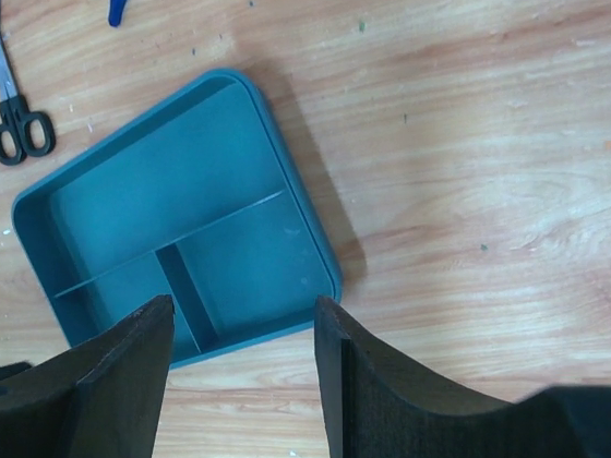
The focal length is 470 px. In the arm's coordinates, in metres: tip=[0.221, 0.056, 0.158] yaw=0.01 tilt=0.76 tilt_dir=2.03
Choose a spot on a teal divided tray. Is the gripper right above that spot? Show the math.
Teal divided tray: pixel (174, 215)
Going straight down, the gripper lands at: (344, 232)
Gap right in the image ~ -0.118 m
Gap up in the image ~ 0.004 m
Image right, in the arm's axes = (cos(yaw), sin(yaw)) = (cos(0.01), sin(0.01)) = (1.000, 0.010)
Image up, in the arm's axes = (-sin(yaw), cos(yaw)) = (-0.010, 1.000)
Move = gap right * image right + gap up * image up = -0.118 * (1.000, 0.010) + 0.004 * (-0.010, 1.000) = (-0.118, 0.003) m
Target = tip + move = (0.221, 0.056) + (-0.118, 0.003) = (0.103, 0.059) m
Distance to move = sqrt((-0.118)**2 + 0.003**2) = 0.118 m
Lined up (within 0.02 m)? 0.118 >= 0.02, so no
